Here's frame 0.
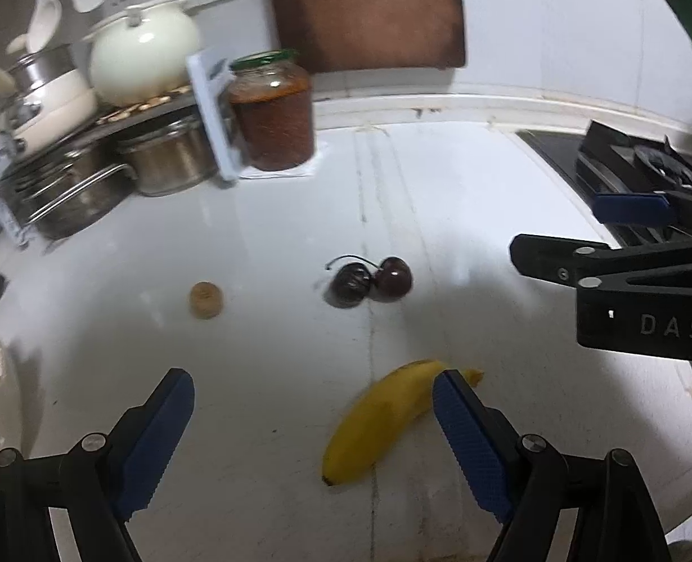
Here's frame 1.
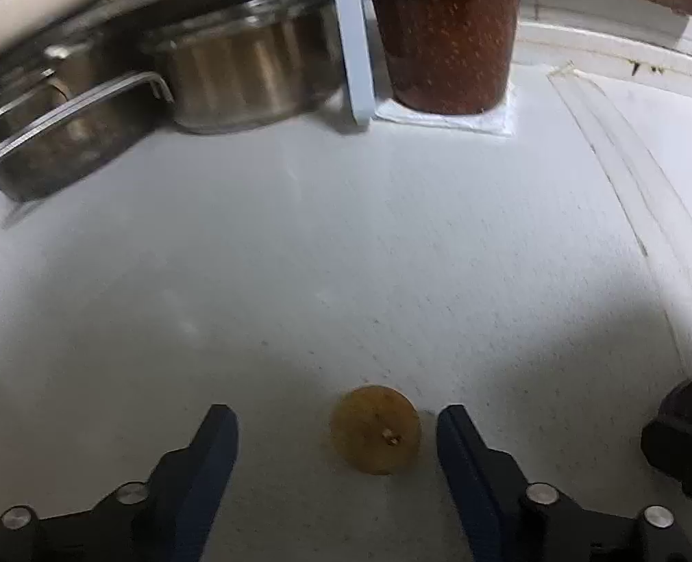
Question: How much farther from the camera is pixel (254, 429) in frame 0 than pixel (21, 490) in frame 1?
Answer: 0.061 m

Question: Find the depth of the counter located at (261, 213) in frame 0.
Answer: around 0.345 m

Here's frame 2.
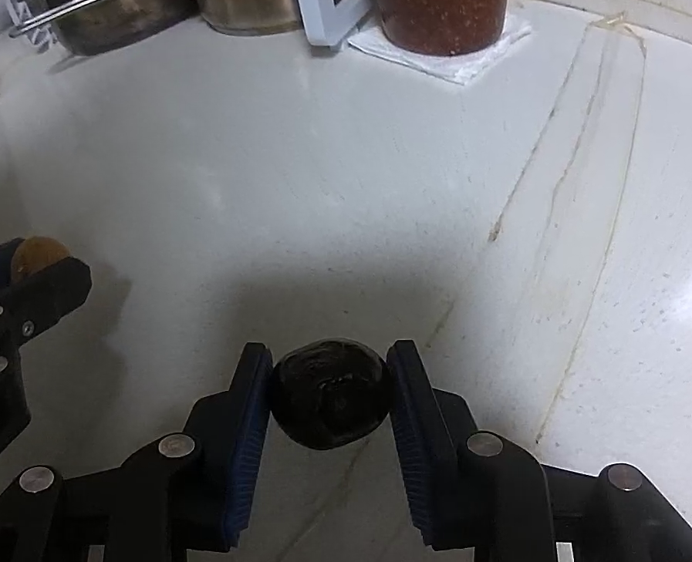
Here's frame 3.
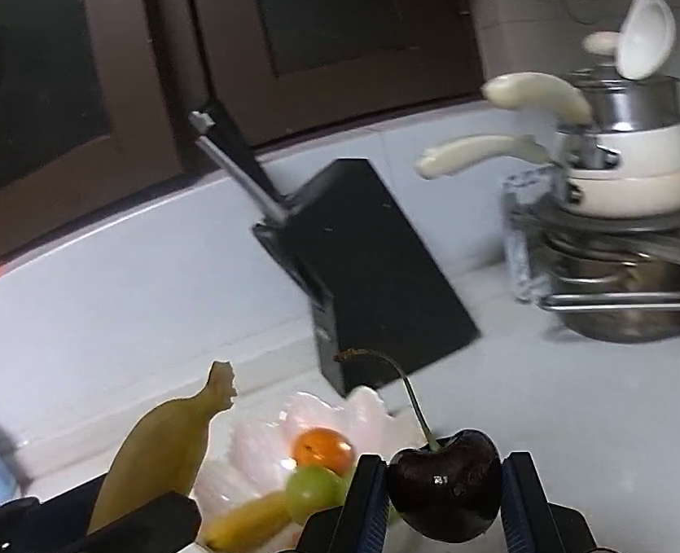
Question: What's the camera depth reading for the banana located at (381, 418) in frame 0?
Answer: around 0.156 m

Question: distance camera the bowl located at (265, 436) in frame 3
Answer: around 0.413 m

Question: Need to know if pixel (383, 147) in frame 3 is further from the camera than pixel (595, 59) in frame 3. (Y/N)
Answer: Y

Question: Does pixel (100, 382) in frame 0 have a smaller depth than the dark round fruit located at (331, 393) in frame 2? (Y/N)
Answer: N

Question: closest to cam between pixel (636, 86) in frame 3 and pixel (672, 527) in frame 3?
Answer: pixel (672, 527) in frame 3

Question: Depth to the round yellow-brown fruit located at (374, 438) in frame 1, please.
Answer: around 0.106 m

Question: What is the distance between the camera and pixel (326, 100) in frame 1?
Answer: around 0.306 m

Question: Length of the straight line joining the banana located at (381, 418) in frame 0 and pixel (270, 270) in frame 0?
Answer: around 0.163 m

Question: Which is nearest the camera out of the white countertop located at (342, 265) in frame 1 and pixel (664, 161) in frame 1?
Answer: the white countertop located at (342, 265) in frame 1

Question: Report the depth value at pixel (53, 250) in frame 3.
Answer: around 0.506 m

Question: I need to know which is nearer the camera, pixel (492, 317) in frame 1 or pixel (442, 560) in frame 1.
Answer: pixel (442, 560) in frame 1

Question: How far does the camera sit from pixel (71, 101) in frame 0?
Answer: around 0.303 m

